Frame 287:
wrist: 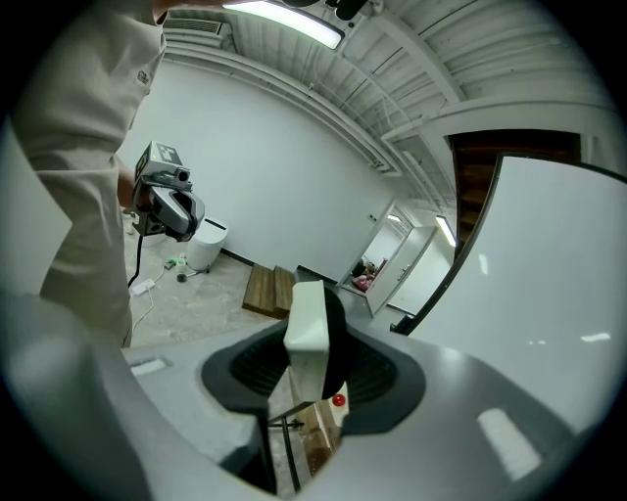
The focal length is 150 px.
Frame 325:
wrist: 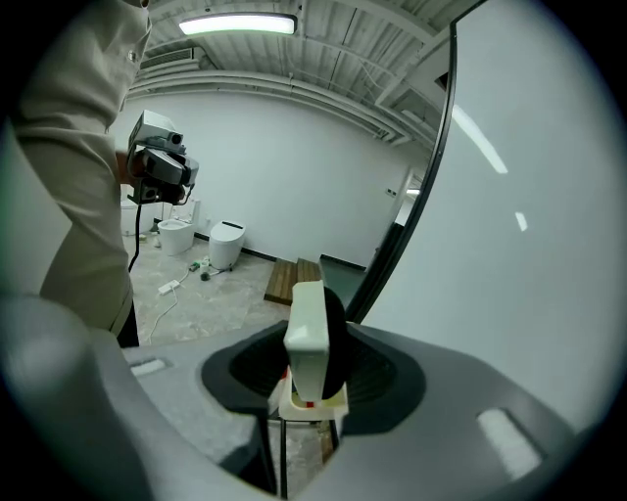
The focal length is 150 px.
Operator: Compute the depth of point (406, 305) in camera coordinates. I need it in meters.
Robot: Maybe 0.14 m.
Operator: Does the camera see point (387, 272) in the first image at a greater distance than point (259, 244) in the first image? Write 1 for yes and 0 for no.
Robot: 1
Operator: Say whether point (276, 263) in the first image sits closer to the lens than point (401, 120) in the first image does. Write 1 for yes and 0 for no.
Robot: 0
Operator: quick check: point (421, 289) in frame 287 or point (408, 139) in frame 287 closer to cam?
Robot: That would be point (408, 139) in frame 287.
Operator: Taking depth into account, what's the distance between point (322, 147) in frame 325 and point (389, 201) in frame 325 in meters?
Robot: Around 1.37 m.
